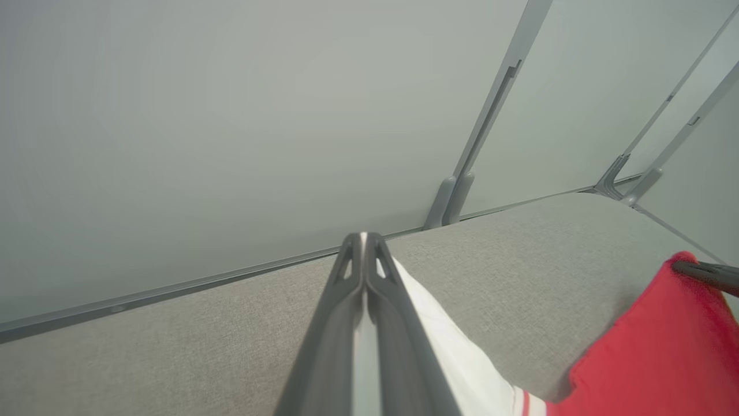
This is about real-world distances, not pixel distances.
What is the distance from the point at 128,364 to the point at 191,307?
4.8 centimetres

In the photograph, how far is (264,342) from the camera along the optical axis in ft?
0.628

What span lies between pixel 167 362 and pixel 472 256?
27.7 cm

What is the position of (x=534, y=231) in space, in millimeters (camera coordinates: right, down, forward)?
(219, 14, 375)

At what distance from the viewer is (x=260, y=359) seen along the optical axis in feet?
0.598

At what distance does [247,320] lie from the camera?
0.663 feet

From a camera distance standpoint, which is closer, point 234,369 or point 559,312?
point 234,369

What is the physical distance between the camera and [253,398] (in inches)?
6.56

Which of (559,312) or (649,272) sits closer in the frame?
(559,312)

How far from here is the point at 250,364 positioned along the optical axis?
17.9 centimetres

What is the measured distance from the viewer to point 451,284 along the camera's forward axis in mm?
263

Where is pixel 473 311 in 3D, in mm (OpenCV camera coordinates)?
(89, 77, 243)

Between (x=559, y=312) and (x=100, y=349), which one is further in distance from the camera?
(x=559, y=312)

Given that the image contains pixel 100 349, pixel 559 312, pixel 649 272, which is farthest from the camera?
pixel 649 272

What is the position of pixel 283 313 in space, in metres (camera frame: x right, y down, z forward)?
(-0.063, 0.068, 0.209)

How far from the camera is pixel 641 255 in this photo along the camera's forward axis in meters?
0.372

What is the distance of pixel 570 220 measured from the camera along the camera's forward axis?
416 millimetres

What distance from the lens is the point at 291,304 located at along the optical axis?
0.217 metres

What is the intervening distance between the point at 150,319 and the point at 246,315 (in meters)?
0.063

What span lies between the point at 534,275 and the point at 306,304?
237mm

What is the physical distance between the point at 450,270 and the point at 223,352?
0.665 ft

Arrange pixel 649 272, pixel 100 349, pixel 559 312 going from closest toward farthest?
1. pixel 100 349
2. pixel 559 312
3. pixel 649 272

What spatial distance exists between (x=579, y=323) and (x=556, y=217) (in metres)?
0.209
